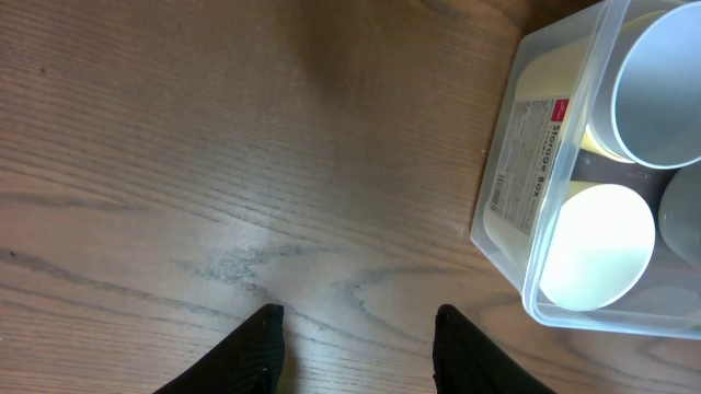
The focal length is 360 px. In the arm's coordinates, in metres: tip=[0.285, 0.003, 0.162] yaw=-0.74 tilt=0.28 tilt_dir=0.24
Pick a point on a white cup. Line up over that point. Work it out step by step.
White cup: at (602, 245)
Spot straight below the gripper: (314, 192)
Gap right in the picture: about 0.160 m
Gap up in the picture: about -0.015 m
Picture right, in the arm's axes = (cos(yaw), sin(yaw)) = (cos(-0.74), sin(-0.74)) = (0.738, -0.674)
Picture up, in the arm's axes = (-sin(yaw), cos(yaw)) = (0.674, 0.738)
Move = gap right * picture right + gap up * picture up = 0.160 * (0.738, -0.674) + (-0.015) * (0.674, 0.738) = (0.108, -0.119) m
New position = tip + move = (0.285, 0.003) + (0.108, -0.119) = (0.393, -0.116) m
Length of the move = sqrt(0.108^2 + (-0.119)^2) = 0.161 m
Already lined up (within 0.02 m)? 0.161 >= 0.02, so no
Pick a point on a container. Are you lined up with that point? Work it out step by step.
Container: at (563, 82)
Spot straight below the gripper: (314, 192)
Gap right in the picture: about 0.129 m
Gap up in the picture: about 0.076 m
Picture right, in the arm's axes = (cos(yaw), sin(yaw)) = (cos(-0.74), sin(-0.74)) = (0.738, -0.674)
Picture up, in the arm's axes = (-sin(yaw), cos(yaw)) = (0.674, 0.738)
Move = gap right * picture right + gap up * picture up = 0.129 * (0.738, -0.674) + 0.076 * (0.674, 0.738) = (0.146, -0.031) m
New position = tip + move = (0.285, 0.003) + (0.146, -0.031) = (0.431, -0.028) m
Length of the move = sqrt(0.146^2 + (-0.031)^2) = 0.149 m
Lined up (within 0.02 m)? 0.149 >= 0.02, so no
